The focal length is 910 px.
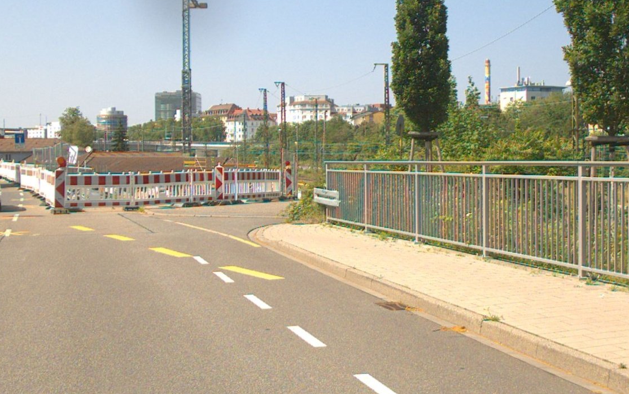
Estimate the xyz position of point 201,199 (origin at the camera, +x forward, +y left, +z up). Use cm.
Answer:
(2928, 360, -7)

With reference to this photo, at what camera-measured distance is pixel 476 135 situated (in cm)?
3205

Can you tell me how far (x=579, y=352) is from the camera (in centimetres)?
681

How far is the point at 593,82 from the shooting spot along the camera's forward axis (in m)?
13.2

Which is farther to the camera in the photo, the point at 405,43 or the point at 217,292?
the point at 405,43

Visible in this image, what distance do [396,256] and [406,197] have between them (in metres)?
2.81

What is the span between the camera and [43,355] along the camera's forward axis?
743 cm

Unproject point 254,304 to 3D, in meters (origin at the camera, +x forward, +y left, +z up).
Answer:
(9.90, 0.64, -1.10)

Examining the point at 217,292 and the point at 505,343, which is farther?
the point at 217,292

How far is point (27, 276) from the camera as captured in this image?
1233 cm

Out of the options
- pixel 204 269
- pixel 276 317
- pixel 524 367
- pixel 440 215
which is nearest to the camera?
pixel 524 367

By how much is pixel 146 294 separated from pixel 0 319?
190 centimetres

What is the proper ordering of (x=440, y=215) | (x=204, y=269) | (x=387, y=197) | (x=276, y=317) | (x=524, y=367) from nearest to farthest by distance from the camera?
1. (x=524, y=367)
2. (x=276, y=317)
3. (x=204, y=269)
4. (x=440, y=215)
5. (x=387, y=197)

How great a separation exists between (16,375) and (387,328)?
3281mm

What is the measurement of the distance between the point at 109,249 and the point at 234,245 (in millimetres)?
2130

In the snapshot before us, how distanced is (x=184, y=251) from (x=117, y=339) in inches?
282

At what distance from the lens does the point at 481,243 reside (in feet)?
43.7

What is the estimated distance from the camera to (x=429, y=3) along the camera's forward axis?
20129 millimetres

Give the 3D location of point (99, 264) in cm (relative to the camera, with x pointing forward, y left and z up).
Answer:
(1365, 318, -94)

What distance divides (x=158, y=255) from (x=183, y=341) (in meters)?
6.77

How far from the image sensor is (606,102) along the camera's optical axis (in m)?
13.2

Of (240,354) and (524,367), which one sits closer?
(524,367)

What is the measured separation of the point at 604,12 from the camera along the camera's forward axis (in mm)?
12871
